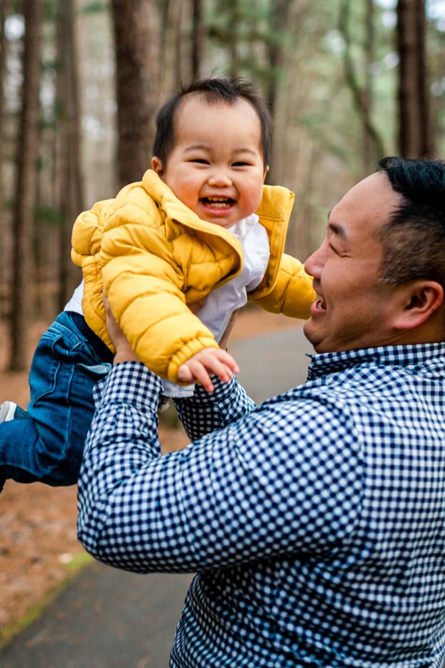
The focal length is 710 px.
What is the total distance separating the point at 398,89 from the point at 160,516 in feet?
36.3

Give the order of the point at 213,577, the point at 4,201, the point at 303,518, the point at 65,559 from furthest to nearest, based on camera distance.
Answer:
1. the point at 4,201
2. the point at 65,559
3. the point at 213,577
4. the point at 303,518

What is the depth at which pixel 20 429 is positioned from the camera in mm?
2253

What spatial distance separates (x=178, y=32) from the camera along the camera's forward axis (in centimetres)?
1577

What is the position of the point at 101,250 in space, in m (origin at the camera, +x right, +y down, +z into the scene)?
(-0.35, -0.24, 2.00)

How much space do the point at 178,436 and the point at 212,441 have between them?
7.27 m

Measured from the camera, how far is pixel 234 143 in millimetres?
2212

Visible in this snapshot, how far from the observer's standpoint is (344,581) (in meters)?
1.43

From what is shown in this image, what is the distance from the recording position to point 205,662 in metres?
1.59

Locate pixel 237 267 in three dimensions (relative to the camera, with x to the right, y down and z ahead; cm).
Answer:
(4, -20, 215)

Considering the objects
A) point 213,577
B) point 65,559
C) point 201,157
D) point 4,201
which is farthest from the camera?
point 4,201

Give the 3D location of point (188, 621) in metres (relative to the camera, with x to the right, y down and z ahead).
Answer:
(-0.08, 0.68, 1.72)

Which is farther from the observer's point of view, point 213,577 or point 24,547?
point 24,547

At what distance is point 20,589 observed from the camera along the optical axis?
504 cm

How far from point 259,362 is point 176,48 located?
7248 mm

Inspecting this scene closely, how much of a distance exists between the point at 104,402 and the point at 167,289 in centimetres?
40

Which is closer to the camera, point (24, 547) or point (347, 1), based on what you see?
point (24, 547)

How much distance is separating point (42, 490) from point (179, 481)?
609cm

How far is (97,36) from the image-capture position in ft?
122

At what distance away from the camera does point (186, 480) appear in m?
1.39

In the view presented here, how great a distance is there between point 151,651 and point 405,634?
3.12 meters

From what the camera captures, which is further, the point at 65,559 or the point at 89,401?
the point at 65,559

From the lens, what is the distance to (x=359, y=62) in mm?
29503
